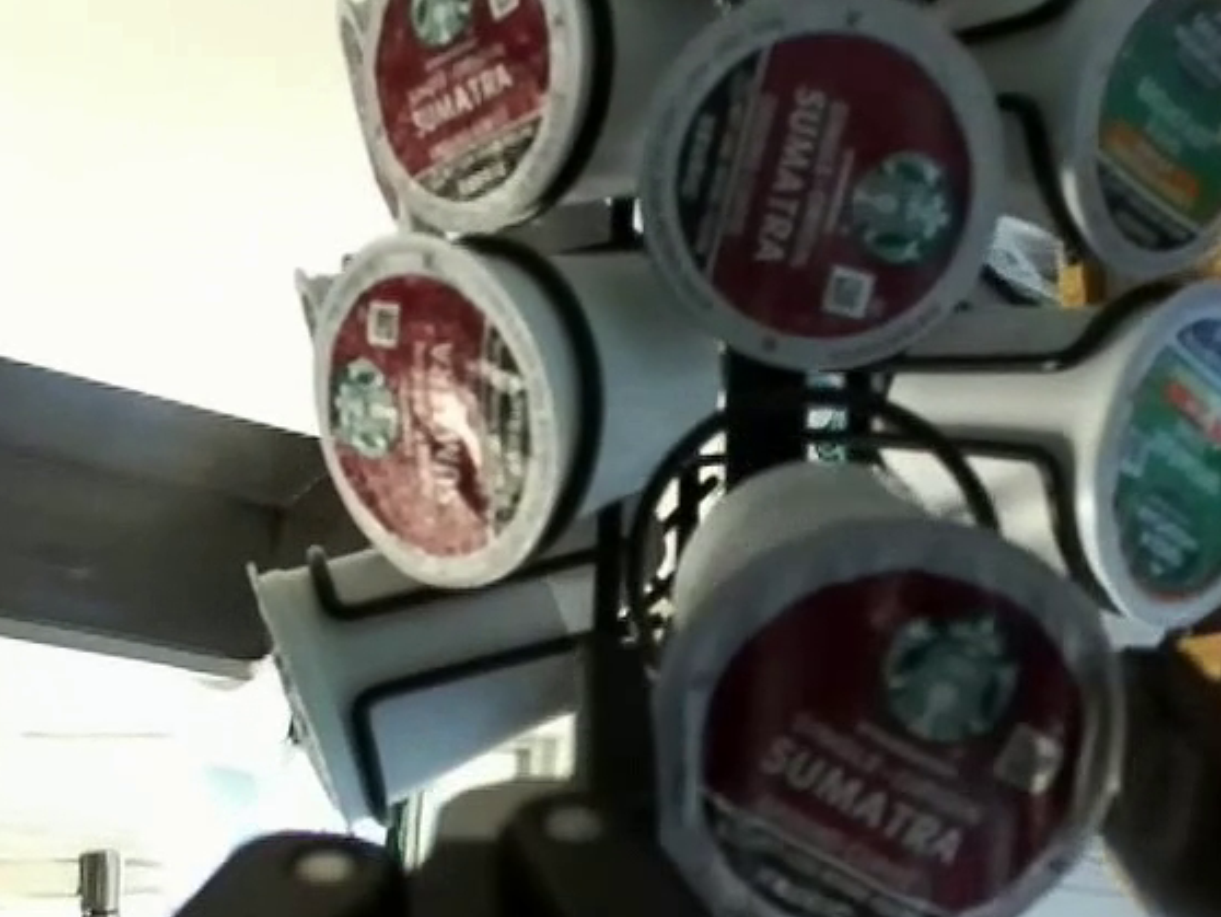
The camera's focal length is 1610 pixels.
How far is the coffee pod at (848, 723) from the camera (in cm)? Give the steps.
True size ≈ 4.7 cm
Edges: (663, 642), (1094, 830)
Size in the image = √((1094 - 663)² + (830 - 642)²) = 470 px
Depth = focal length · true size / size in the image = 1610 · 4.7 / 470 = 16.1 cm
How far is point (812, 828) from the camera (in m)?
0.161
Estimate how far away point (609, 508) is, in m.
0.231
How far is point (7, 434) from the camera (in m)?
0.947
